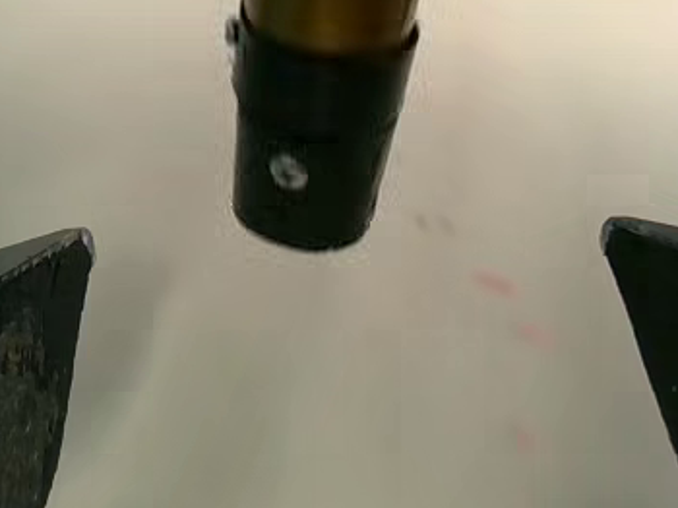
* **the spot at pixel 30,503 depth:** 3.0 in
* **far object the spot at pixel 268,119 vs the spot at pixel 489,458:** The spot at pixel 489,458
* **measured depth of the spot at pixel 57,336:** 3.5 in
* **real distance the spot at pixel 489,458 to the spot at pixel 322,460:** 1.4 in
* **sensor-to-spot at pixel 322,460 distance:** 6.8 in
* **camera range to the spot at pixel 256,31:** 3.8 in
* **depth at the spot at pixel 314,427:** 7.0 in
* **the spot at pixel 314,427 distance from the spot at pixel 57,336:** 3.9 in
